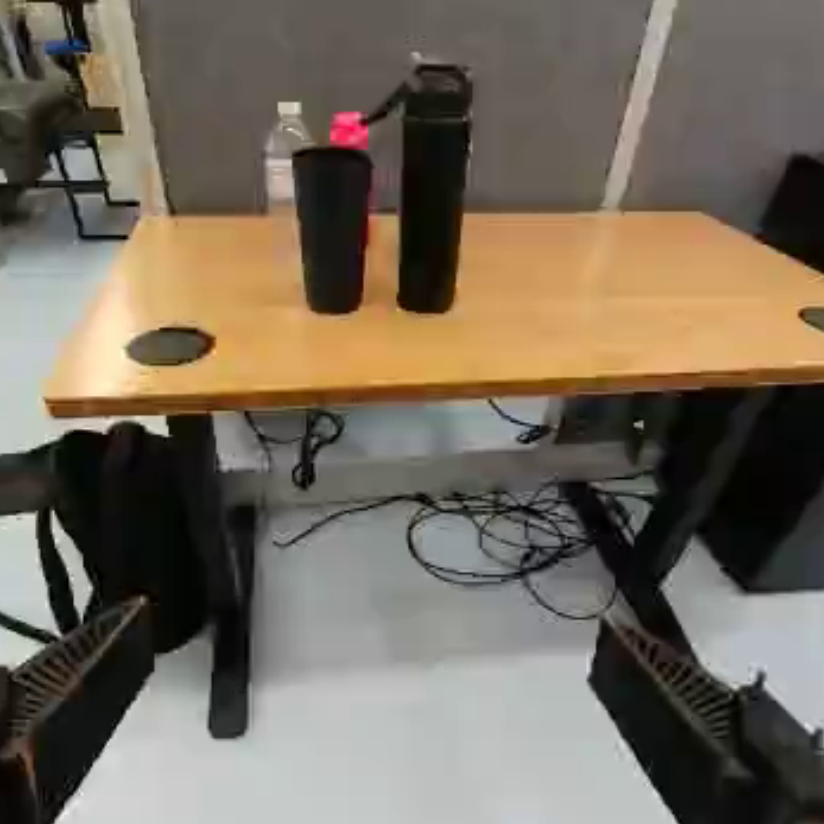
The camera is separated from the black tumbler by 24.8 inches.
The span of the black tumbler from edge to edge is 2.9 inches.
Of the table and the black flask, the one with the larger depth is the table.
